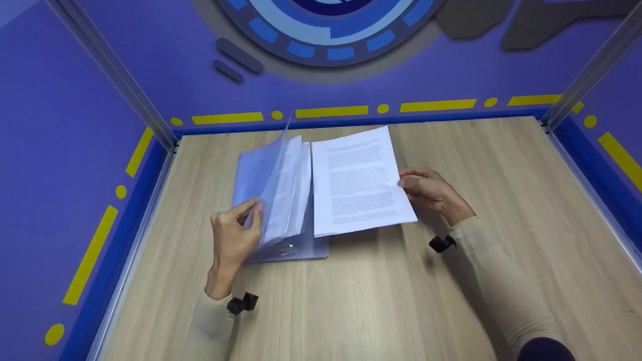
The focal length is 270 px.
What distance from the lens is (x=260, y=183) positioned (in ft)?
2.226

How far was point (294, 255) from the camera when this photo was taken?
60.6 cm

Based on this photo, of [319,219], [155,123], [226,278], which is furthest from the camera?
[155,123]

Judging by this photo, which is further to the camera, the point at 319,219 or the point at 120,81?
the point at 120,81

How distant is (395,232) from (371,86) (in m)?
0.404

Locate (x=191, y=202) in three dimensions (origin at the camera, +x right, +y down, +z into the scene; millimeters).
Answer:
(-339, 72, 714)

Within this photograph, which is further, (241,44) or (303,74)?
(303,74)

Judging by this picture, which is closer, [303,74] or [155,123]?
[303,74]

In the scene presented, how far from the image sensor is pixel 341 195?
63.1 cm

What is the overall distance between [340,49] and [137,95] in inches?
21.91

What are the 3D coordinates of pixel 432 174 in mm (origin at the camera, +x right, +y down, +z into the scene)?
(261, -3, 601)

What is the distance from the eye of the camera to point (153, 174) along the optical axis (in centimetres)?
81.6

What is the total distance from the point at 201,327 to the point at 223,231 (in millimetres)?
154

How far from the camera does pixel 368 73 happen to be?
71.0cm

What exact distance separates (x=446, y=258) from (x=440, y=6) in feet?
1.813

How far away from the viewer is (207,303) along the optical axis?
1.393 feet

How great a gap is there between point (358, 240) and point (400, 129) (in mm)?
390

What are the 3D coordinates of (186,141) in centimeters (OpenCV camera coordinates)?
(-41.9, -11.0, 84.7)

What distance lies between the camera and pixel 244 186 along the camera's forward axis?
0.706 metres

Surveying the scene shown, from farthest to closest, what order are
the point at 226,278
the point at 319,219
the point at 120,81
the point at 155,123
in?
1. the point at 155,123
2. the point at 120,81
3. the point at 319,219
4. the point at 226,278

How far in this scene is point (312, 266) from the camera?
60.3 cm

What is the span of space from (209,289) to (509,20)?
828 mm

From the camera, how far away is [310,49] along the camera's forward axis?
0.646 meters
